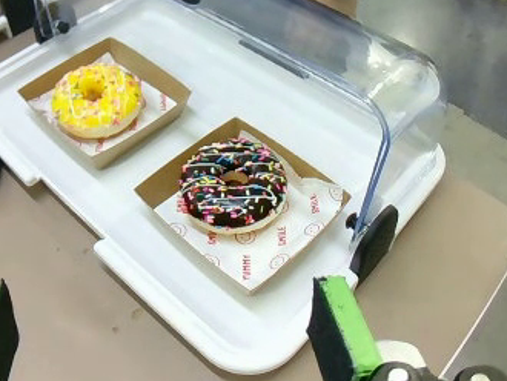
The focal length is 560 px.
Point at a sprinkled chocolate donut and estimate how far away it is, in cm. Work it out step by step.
Position in the image: (232, 183)
Endpoints: (183, 199), (285, 174)
Span in the image = √((285 − 183)² + (199 − 174)²) = 105 px
Real span ≈ 9.0 cm
Distance from the camera = focal length × real span / span in the image = 560 × 9.0 / 105 = 48.0 cm
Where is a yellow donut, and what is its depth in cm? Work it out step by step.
Position in the image: (99, 102)
Endpoints: (54, 111), (141, 90)
Span in the image = √((141 − 54)² + (111 − 90)²) = 89 px
Real span ≈ 9.2 cm
Distance from the camera = focal length × real span / span in the image = 560 × 9.2 / 89 = 57.9 cm
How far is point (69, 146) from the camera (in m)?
0.551
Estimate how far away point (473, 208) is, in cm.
48.1
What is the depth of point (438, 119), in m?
0.429
